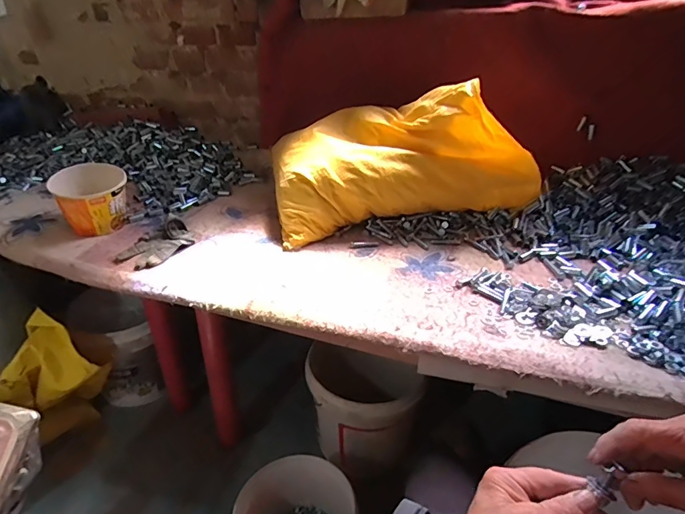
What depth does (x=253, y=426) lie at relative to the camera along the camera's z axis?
1062 millimetres

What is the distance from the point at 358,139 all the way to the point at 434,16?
0.993 feet

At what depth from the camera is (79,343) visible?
0.966 m

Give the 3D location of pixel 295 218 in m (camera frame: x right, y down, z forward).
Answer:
(-0.097, -0.079, 0.893)

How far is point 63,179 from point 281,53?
0.569 meters

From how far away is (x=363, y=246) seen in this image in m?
0.891

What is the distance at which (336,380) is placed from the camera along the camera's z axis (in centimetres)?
116.4

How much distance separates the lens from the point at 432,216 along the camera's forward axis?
0.956m

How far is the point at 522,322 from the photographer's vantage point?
0.671m

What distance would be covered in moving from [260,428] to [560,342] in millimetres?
741

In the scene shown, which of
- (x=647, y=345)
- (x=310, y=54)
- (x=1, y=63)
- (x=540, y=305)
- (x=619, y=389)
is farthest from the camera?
(x=1, y=63)

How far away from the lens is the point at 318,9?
0.973m

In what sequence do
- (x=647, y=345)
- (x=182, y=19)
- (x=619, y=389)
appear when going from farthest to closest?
(x=182, y=19)
(x=647, y=345)
(x=619, y=389)

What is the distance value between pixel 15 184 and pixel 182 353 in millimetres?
657

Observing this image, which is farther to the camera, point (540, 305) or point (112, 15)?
point (112, 15)

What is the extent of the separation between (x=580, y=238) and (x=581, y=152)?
0.259 meters

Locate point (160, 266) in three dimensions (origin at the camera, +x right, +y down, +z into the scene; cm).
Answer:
(-35.0, 1.7, 83.2)

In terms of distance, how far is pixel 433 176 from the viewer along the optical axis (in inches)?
34.99

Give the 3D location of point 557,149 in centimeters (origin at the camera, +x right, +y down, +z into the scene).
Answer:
(51.5, -25.8, 106.0)

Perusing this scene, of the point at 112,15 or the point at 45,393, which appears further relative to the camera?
the point at 112,15

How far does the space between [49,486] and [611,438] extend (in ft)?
3.758

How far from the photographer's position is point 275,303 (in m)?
0.722

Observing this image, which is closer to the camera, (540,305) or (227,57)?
(540,305)
